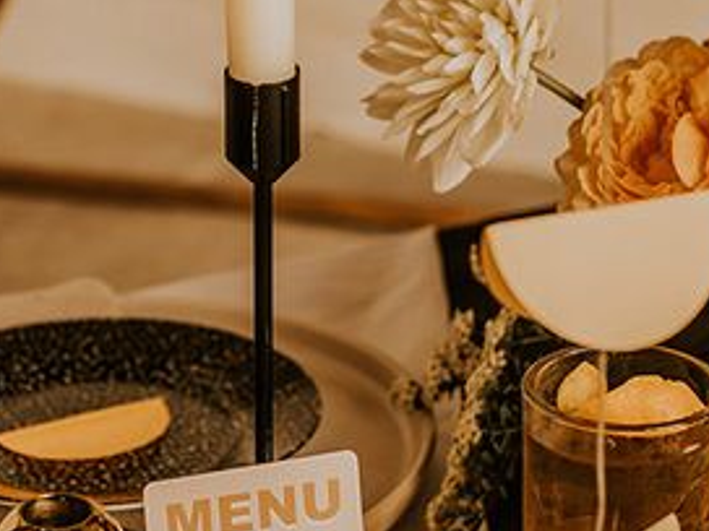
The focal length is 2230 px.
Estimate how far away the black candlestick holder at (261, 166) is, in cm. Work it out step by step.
Edges: (261, 81), (261, 462)
True size ~ 16.3 cm
Size in the image = 462 - 81 = 381 px
Distance from the camera = focal length * true size / size in the image = 2230 * 16.3 / 381 = 95.4 cm
